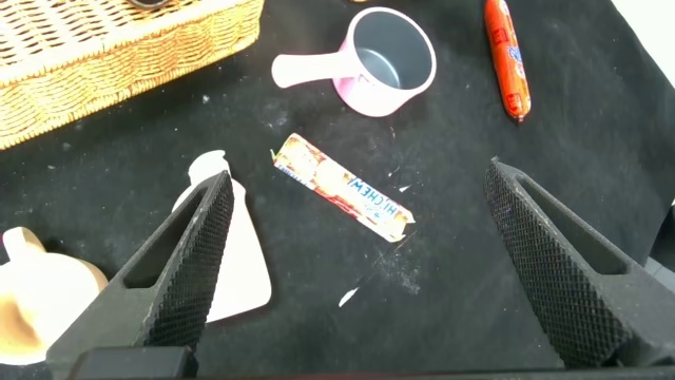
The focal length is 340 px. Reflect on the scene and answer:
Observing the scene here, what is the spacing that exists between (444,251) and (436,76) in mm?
198

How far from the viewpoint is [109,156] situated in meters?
0.243

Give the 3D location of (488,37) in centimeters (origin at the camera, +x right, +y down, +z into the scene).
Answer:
(20.6, -19.7, 44.0)

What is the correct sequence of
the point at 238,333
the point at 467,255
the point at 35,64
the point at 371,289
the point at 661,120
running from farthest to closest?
the point at 661,120, the point at 467,255, the point at 371,289, the point at 238,333, the point at 35,64

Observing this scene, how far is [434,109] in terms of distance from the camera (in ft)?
1.216

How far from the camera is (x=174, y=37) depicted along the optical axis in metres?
0.231

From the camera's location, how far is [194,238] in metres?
0.087

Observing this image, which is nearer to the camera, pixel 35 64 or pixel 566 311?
pixel 566 311

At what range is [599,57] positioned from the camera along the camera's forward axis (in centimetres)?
52.5

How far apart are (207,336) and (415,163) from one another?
0.778 feet

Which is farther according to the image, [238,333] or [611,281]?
[238,333]

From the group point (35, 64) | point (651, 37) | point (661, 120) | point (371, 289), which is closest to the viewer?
point (35, 64)

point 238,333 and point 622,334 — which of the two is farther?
point 238,333

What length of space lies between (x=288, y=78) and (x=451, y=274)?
0.227m

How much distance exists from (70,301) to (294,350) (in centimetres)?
14.6

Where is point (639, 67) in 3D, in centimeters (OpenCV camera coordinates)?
(51.1, -20.1, 55.9)

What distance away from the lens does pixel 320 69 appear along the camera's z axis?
0.854 feet

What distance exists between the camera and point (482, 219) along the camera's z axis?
35.1 centimetres

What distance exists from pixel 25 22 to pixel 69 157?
0.331 feet

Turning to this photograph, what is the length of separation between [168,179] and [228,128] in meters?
0.063

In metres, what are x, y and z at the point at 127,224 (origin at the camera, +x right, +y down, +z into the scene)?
(-0.141, 0.025, 0.235)

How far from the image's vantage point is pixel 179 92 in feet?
0.902

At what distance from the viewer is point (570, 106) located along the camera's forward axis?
1.520 feet
